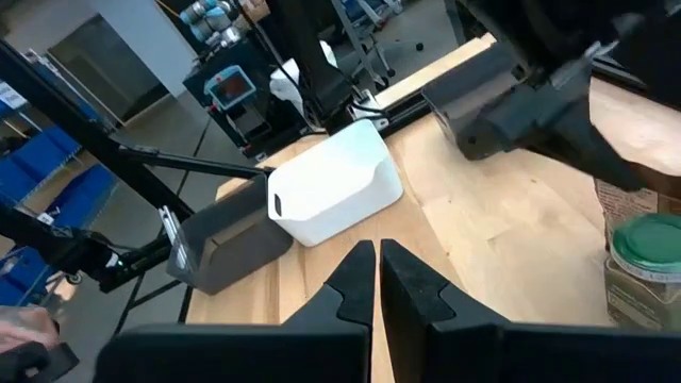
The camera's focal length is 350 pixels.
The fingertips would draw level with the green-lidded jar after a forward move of 3.2in.
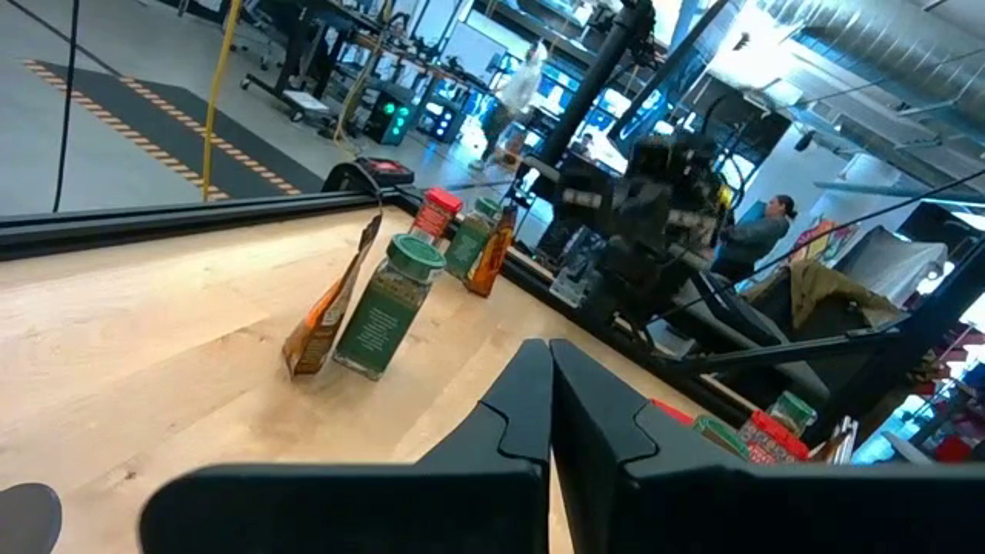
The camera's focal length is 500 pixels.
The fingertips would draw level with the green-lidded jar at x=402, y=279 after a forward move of 9.7in.
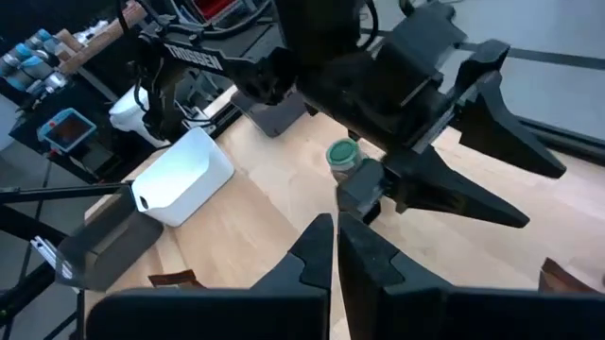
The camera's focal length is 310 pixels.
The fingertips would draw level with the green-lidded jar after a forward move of 10.4in.
